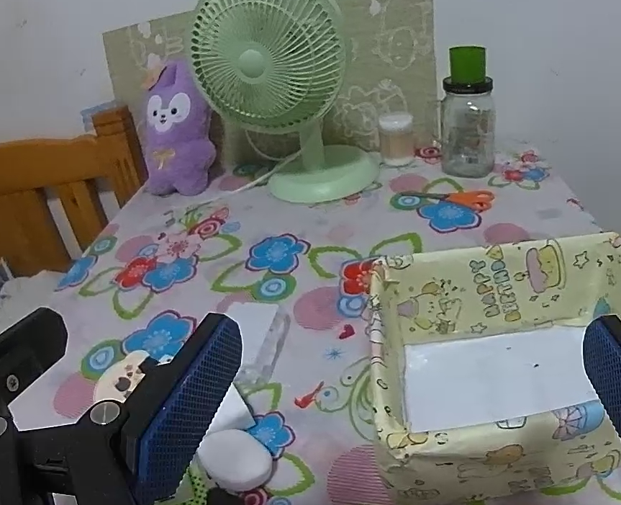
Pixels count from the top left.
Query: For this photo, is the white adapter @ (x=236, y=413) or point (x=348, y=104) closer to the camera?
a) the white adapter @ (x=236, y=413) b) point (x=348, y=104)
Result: a
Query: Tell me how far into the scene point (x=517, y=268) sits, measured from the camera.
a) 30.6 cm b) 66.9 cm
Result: a
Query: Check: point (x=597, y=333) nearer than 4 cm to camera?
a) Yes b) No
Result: b
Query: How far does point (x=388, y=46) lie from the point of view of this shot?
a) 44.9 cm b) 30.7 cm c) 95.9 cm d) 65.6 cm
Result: d
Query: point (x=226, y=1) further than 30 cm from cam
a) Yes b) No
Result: a
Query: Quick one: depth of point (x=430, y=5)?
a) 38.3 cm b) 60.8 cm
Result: b
